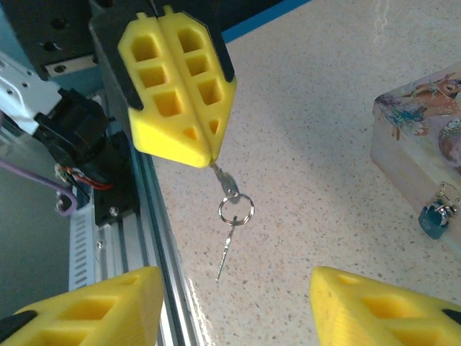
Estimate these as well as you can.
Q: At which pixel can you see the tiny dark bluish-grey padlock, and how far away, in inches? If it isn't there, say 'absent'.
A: column 434, row 218, 10.0 in
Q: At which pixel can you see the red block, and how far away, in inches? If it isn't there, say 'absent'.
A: absent
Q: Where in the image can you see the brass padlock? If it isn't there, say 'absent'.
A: absent
